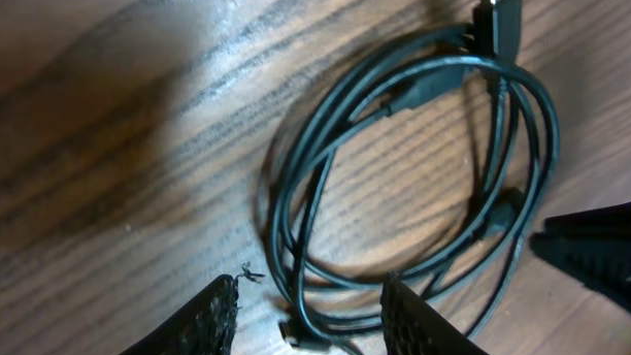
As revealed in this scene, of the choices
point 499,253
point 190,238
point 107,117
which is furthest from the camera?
point 499,253

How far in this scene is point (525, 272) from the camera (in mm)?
216

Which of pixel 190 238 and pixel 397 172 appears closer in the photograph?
pixel 190 238

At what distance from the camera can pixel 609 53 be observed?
0.177m

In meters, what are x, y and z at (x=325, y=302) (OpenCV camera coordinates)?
(0.004, 0.056, 0.149)

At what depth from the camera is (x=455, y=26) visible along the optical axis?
12.5 cm

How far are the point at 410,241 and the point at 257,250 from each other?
2.96 inches

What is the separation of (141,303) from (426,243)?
125mm

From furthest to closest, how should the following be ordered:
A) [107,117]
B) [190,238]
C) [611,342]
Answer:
1. [611,342]
2. [190,238]
3. [107,117]

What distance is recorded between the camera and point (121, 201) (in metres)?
0.099

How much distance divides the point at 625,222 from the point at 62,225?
0.223m

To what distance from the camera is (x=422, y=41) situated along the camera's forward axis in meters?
0.121

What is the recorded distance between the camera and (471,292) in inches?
7.75

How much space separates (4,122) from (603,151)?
286 mm

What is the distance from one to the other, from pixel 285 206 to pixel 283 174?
1.1 centimetres

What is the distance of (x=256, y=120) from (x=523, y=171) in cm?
14.9

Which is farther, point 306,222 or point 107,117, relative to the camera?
point 306,222

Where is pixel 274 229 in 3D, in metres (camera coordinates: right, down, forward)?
(-0.015, 0.019, 0.120)

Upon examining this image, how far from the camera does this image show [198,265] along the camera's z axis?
0.116 m

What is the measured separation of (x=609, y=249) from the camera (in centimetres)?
15.7

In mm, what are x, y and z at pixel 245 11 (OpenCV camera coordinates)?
(-20, -48, 96)

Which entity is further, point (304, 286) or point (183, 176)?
point (304, 286)

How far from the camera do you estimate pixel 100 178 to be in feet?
0.310
